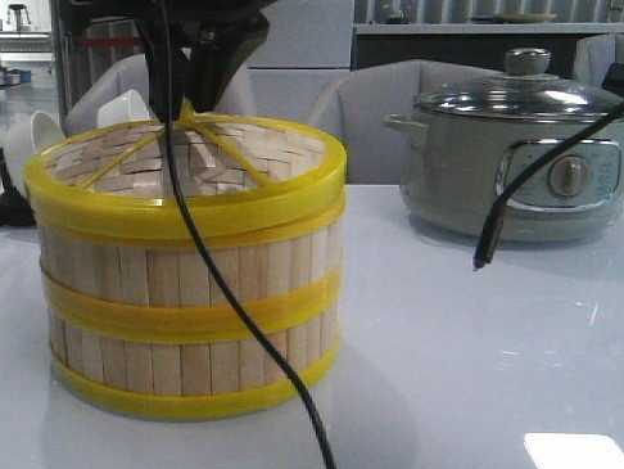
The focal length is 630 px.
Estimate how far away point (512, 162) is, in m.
0.634
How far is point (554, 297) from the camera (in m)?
0.575
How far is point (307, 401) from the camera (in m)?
0.426
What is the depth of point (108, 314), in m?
0.381
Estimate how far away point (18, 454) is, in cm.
37.7
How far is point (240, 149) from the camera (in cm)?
39.9
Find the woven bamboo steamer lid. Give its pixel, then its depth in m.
(247, 179), 0.373 m
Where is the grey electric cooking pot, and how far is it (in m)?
(468, 141), 0.659 m
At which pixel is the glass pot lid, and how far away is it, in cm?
(528, 88), 69.8 cm
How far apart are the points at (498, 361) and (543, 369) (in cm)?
3.1
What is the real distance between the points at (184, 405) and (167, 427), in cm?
1.9
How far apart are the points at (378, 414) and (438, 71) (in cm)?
89.2
